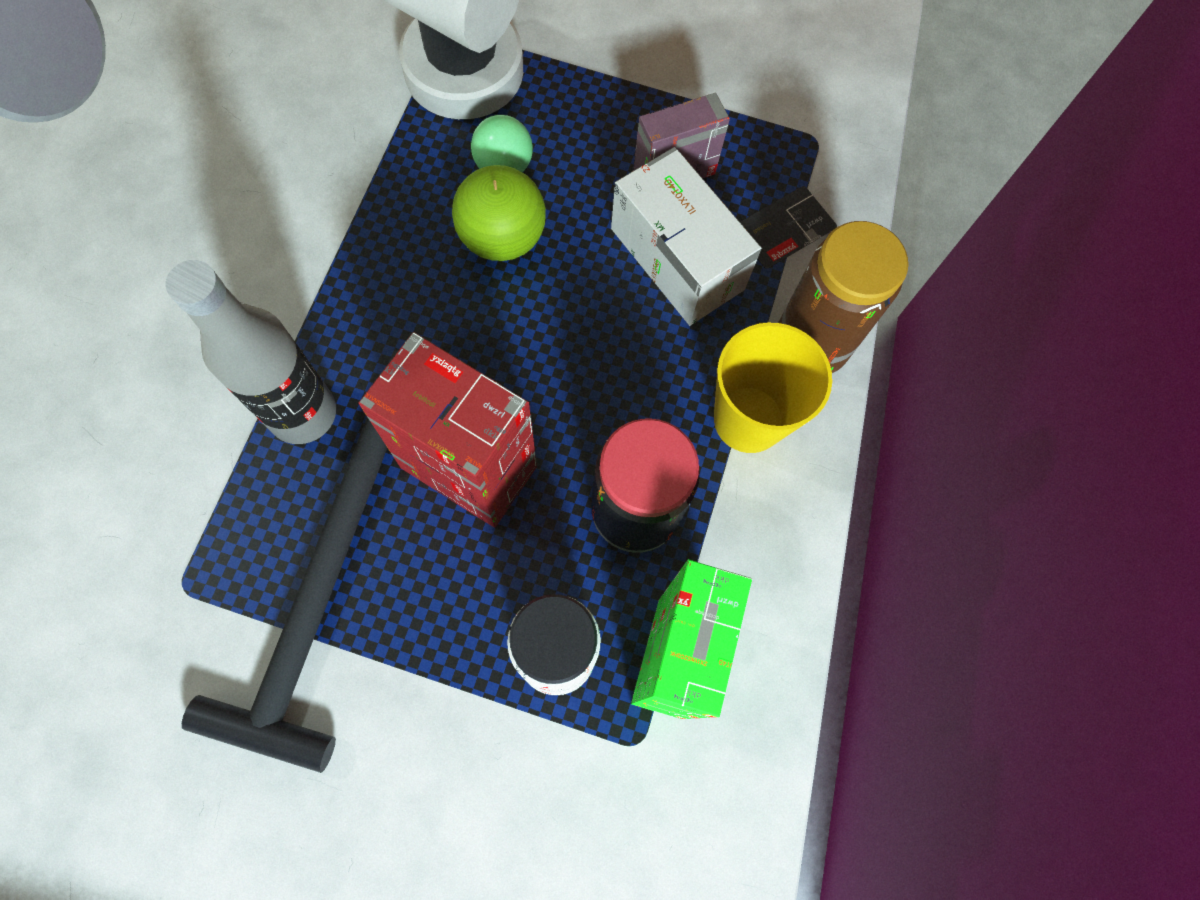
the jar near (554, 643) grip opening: 6.1 centimetres
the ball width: 5.3 centimetres
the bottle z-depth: 59.8 centimetres
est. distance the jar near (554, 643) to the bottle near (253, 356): 28.4 centimetres
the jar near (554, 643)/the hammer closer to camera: the jar
